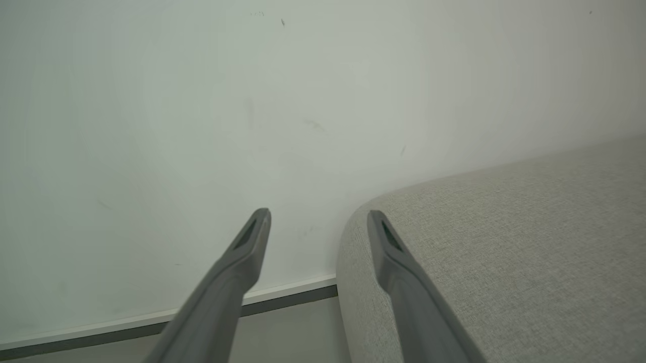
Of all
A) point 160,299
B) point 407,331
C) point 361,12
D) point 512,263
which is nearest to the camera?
point 407,331

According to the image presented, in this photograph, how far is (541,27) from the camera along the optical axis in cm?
39.4

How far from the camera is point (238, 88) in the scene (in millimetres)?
397

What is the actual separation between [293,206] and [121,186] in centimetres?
31.7

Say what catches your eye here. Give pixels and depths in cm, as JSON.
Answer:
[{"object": "pale wall", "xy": [202, 101], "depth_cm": 39.9}]

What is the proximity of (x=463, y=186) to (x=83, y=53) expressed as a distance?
0.579 meters

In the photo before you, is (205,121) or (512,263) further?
(205,121)

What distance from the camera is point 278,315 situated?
0.607 m

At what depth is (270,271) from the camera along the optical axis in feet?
1.889

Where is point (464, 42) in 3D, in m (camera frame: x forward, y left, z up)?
(0.398, -0.240, 0.266)

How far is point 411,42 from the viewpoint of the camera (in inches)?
15.45

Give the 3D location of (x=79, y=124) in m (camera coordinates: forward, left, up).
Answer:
(0.391, 0.398, 0.128)

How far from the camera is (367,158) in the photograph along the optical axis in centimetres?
47.6

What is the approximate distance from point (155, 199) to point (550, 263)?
57.1cm

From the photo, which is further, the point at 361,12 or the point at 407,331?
the point at 361,12

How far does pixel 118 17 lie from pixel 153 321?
0.622 meters

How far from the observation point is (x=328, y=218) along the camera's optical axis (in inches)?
20.81

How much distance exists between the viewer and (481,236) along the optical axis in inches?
9.12
